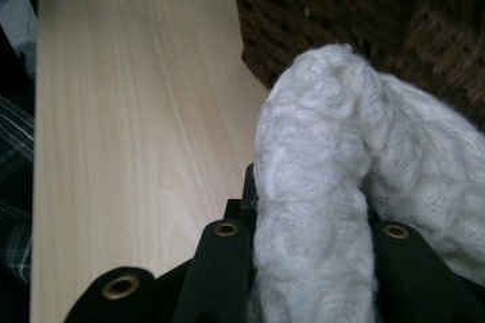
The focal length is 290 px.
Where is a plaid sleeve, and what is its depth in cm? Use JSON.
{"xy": [6, 124], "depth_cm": 19.9}
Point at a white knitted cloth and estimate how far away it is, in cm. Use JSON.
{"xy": [354, 131], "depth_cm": 7.4}
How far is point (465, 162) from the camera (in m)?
0.083
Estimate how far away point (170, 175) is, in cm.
15.2
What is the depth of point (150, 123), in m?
0.168
